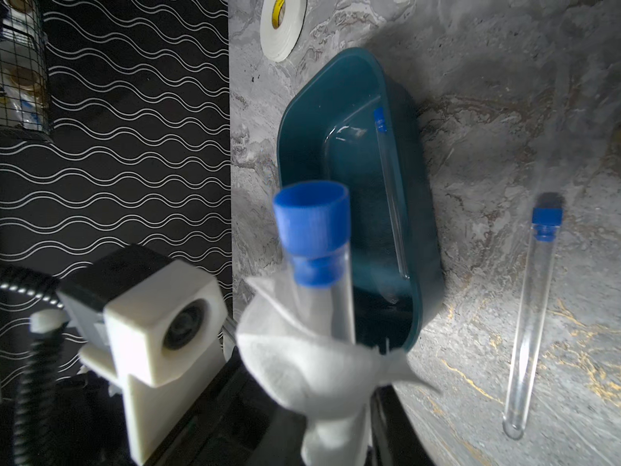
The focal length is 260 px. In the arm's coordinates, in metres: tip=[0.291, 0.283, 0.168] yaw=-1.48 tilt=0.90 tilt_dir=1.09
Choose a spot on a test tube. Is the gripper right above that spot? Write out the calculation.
Test tube: at (546, 217)
Where the gripper would land: (493, 294)
Error right in the picture ≈ 0.034 m
Error up in the picture ≈ 0.055 m
Picture right, in the arm's axes = (cos(yaw), sin(yaw)) = (cos(-1.48), sin(-1.48)) = (0.091, -0.996)
Picture up, in the arm's axes = (-sin(yaw), cos(yaw)) = (0.996, 0.091)
Move = error right × picture right + error up × picture up = 0.034 × (0.091, -0.996) + 0.055 × (0.996, 0.091) = (0.058, -0.029) m
Goal = tip + move = (0.291, 0.283) + (0.058, -0.029) = (0.349, 0.254) m
Length of the move = √(0.058² + (-0.029)²) = 0.065 m
Lined up (within 0.02 m)? 0.065 ≥ 0.02, so no
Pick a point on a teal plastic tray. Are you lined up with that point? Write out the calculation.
Teal plastic tray: at (328, 144)
Where the gripper would land: (493, 294)
Error right in the picture ≈ -0.188 m
Error up in the picture ≈ 0.143 m
Picture right, in the arm's axes = (cos(yaw), sin(yaw)) = (cos(-1.48), sin(-1.48)) = (0.091, -0.996)
Picture up, in the arm's axes = (-sin(yaw), cos(yaw)) = (0.996, 0.091)
Move = error right × picture right + error up × picture up = -0.188 × (0.091, -0.996) + 0.143 × (0.996, 0.091) = (0.125, 0.200) m
Goal = tip + move = (0.291, 0.283) + (0.125, 0.200) = (0.416, 0.483) m
Length of the move = √(0.125² + 0.200²) = 0.236 m
Lined up (within 0.02 m)? 0.236 ≥ 0.02, so no
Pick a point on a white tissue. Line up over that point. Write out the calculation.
White tissue: at (321, 376)
Where the gripper would land: (493, 294)
Error right in the picture ≈ 0.008 m (as if seen from straight overhead; perspective puts the point's pixel left of the landing spot)
Error up in the picture ≈ 0.010 m (as if seen from straight overhead; perspective puts the point's pixel below the landing spot)
Picture right, in the arm's axes = (cos(yaw), sin(yaw)) = (cos(-1.48), sin(-1.48)) = (0.091, -0.996)
Picture up, in the arm's axes = (-sin(yaw), cos(yaw)) = (0.996, 0.091)
Move = error right × picture right + error up × picture up = 0.008 × (0.091, -0.996) + 0.010 × (0.996, 0.091) = (0.011, -0.007) m
Goal = tip + move = (0.291, 0.283) + (0.011, -0.007) = (0.302, 0.276) m
Length of the move = √(0.011² + (-0.007)²) = 0.013 m
Lined up before the move (within 0.02 m)? 0.013 < 0.02, so yes
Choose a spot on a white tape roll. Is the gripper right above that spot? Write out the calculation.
White tape roll: at (279, 37)
Where the gripper would land: (493, 294)
Error right in the picture ≈ -0.293 m
Error up in the picture ≈ 0.311 m
Picture right, in the arm's axes = (cos(yaw), sin(yaw)) = (cos(-1.48), sin(-1.48)) = (0.091, -0.996)
Picture up, in the arm's axes = (-sin(yaw), cos(yaw)) = (0.996, 0.091)
Move = error right × picture right + error up × picture up = -0.293 × (0.091, -0.996) + 0.311 × (0.996, 0.091) = (0.283, 0.320) m
Goal = tip + move = (0.291, 0.283) + (0.283, 0.320) = (0.574, 0.603) m
Length of the move = √(0.283² + 0.320²) = 0.427 m
Lined up (within 0.02 m)? 0.427 ≥ 0.02, so no
